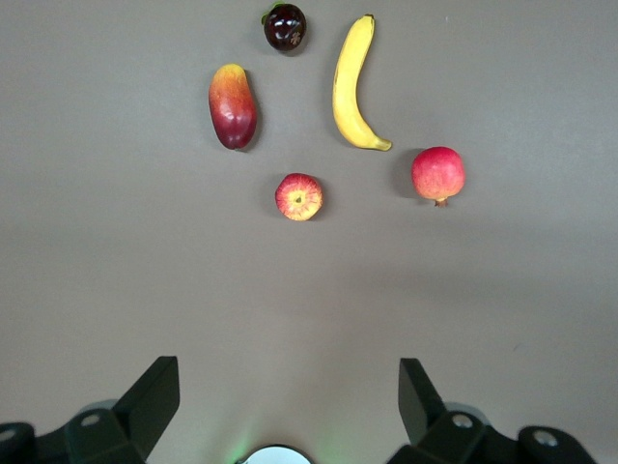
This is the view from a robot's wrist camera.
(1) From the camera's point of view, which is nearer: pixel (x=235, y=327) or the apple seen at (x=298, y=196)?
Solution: apple seen at (x=298, y=196)
